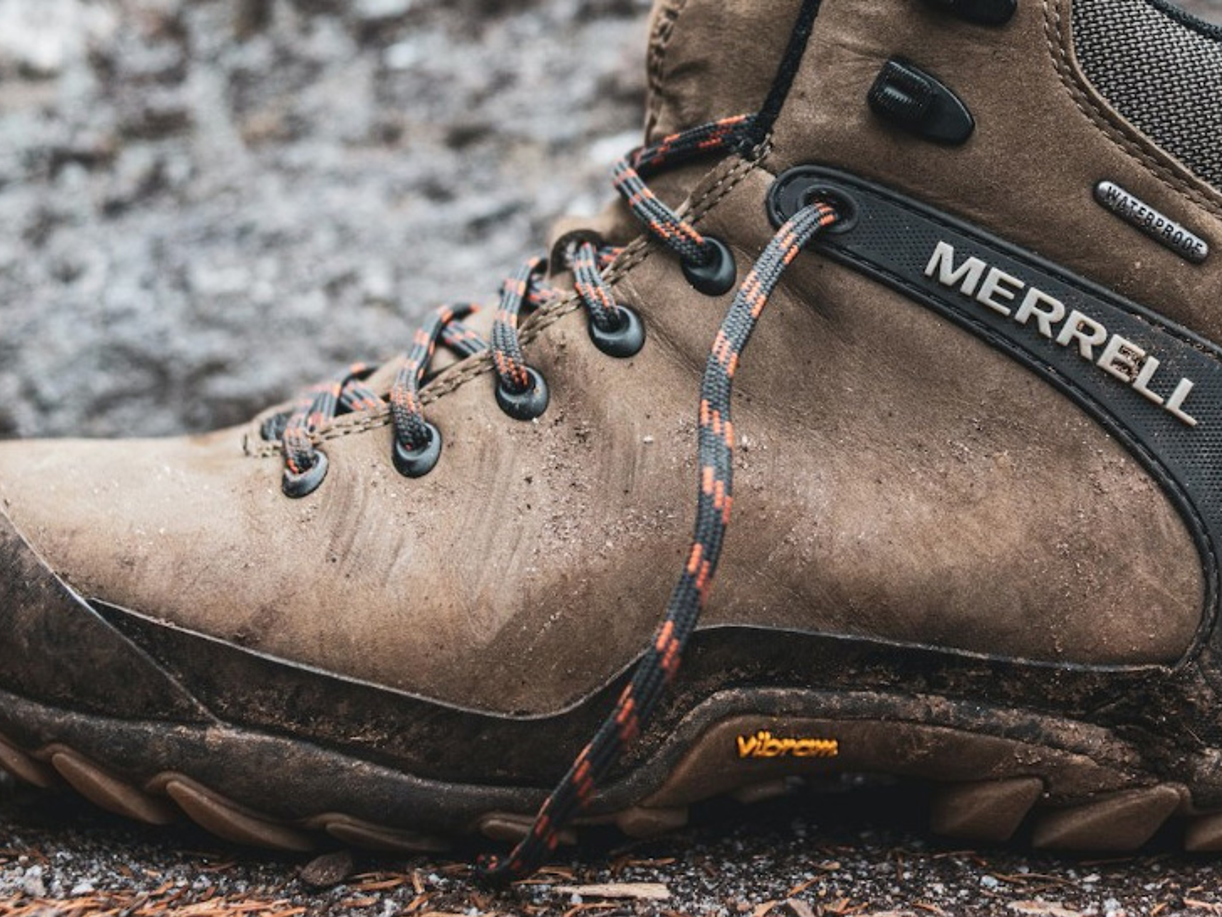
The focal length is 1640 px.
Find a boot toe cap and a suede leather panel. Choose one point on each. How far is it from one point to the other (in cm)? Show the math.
Boot toe cap: at (9, 602), depth ≈ 29.3 cm
Suede leather panel: at (606, 504), depth ≈ 29.7 cm
Gap across the image ≈ 10.8 cm
Depth gap = 29.7 − 29.3 = 0.4 cm
Distance = √(gap across the image² + depth gap²) = √(10.8² + 0.4²) = 10.8 cm
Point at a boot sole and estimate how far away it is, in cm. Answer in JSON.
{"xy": [710, 770], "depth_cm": 30.2}
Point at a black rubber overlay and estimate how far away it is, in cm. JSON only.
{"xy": [1212, 461], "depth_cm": 29.6}
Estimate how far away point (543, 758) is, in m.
0.30
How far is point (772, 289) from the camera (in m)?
0.29
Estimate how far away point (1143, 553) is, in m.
0.30
